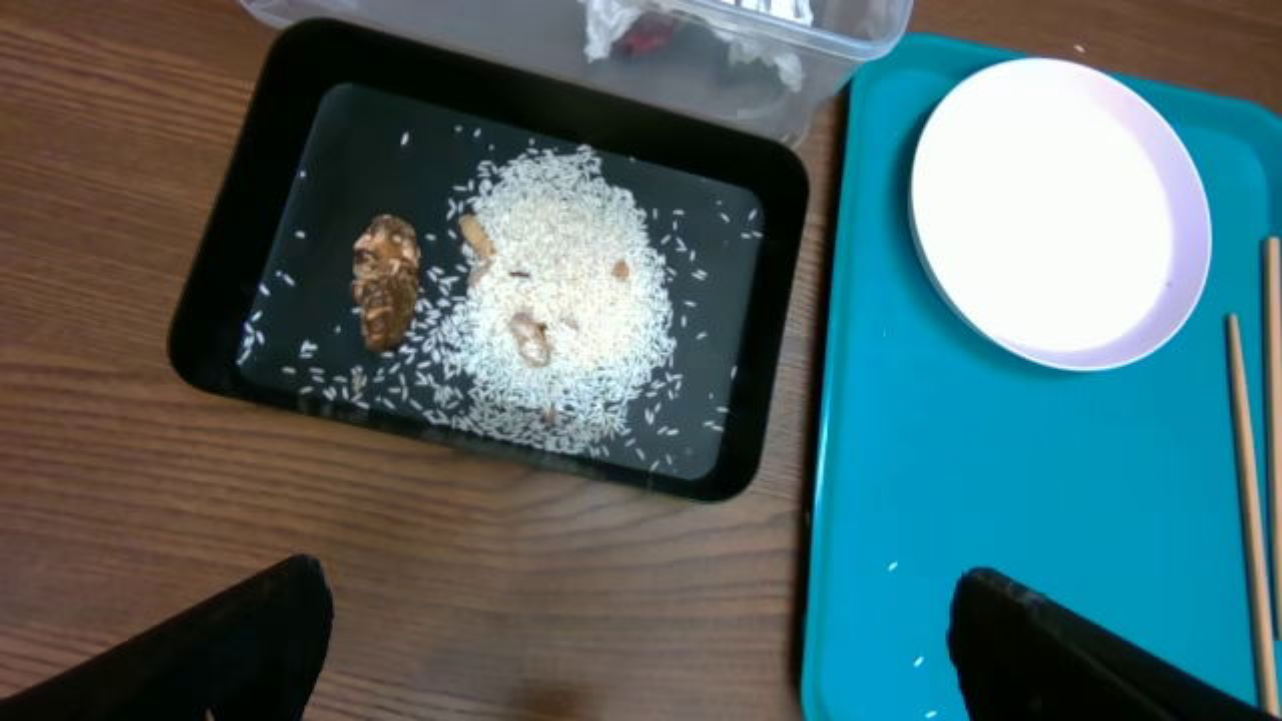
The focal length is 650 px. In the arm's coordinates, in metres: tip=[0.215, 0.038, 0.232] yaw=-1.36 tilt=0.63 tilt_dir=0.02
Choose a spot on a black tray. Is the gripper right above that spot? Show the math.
Black tray: pixel (327, 171)
Where the gripper would land: (575, 506)
Gap right in the image ~ -0.132 m
Gap up in the image ~ 0.169 m
Image right, in the arm's axes = (cos(yaw), sin(yaw)) = (cos(-1.36), sin(-1.36)) = (0.209, -0.978)
Image up, in the arm's axes = (-sin(yaw), cos(yaw)) = (0.978, 0.209)
Move = gap right * image right + gap up * image up = -0.132 * (0.209, -0.978) + 0.169 * (0.978, 0.209) = (0.138, 0.164) m
New position = tip + move = (0.215, 0.038) + (0.138, 0.164) = (0.353, 0.202) m
Length of the move = sqrt(0.138**2 + 0.164**2) = 0.214 m
Lined up (within 0.02 m)? 0.214 >= 0.02, so no
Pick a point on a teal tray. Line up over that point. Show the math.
Teal tray: pixel (1034, 471)
Where the gripper would land: (575, 506)
Gap right in the image ~ 0.256 m
Gap up in the image ~ 0.018 m
Image right, in the arm's axes = (cos(yaw), sin(yaw)) = (cos(-1.36), sin(-1.36)) = (0.209, -0.978)
Image up, in the arm's axes = (-sin(yaw), cos(yaw)) = (0.978, 0.209)
Move = gap right * image right + gap up * image up = 0.256 * (0.209, -0.978) + 0.018 * (0.978, 0.209) = (0.071, -0.247) m
New position = tip + move = (0.215, 0.038) + (0.071, -0.247) = (0.286, -0.209) m
Length of the move = sqrt(0.071**2 + (-0.247)**2) = 0.257 m
Lined up before the move (within 0.02 m)? 0.257 >= 0.02, so no
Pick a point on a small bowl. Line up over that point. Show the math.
Small bowl: pixel (1062, 213)
Where the gripper would land: (575, 506)
Gap right in the image ~ 0.286 m
Gap up in the image ~ 0.171 m
Image right, in the arm's axes = (cos(yaw), sin(yaw)) = (cos(-1.36), sin(-1.36)) = (0.209, -0.978)
Image up, in the arm's axes = (-sin(yaw), cos(yaw)) = (0.978, 0.209)
Move = gap right * image right + gap up * image up = 0.286 * (0.209, -0.978) + 0.171 * (0.978, 0.209) = (0.227, -0.244) m
New position = tip + move = (0.215, 0.038) + (0.227, -0.244) = (0.442, -0.206) m
Length of the move = sqrt(0.227**2 + (-0.244)**2) = 0.333 m
Lined up before the move (within 0.02 m)? 0.333 >= 0.02, so no
